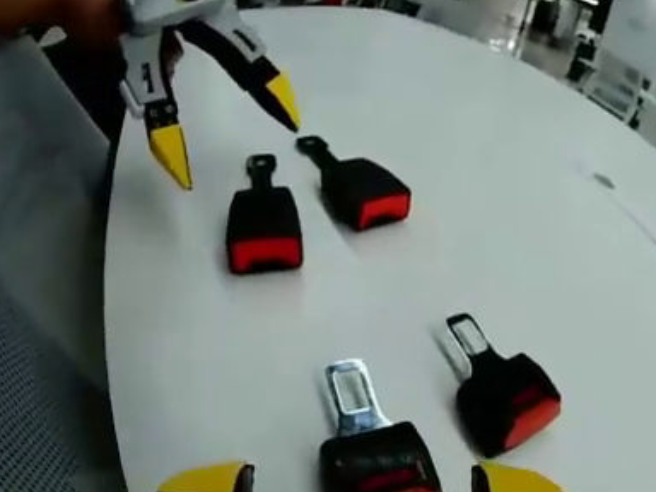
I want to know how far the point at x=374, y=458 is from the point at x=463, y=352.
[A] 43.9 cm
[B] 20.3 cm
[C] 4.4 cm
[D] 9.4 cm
[D] 9.4 cm
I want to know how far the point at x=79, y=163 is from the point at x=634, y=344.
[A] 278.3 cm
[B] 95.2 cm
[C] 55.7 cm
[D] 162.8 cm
[C] 55.7 cm
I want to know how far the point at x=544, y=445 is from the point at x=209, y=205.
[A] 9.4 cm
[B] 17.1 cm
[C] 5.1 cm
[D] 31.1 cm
[D] 31.1 cm
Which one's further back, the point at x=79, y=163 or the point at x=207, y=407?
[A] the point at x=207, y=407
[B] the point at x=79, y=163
[B] the point at x=79, y=163
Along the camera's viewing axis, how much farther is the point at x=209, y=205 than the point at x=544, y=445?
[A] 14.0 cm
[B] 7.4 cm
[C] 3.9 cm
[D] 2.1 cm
[A] 14.0 cm
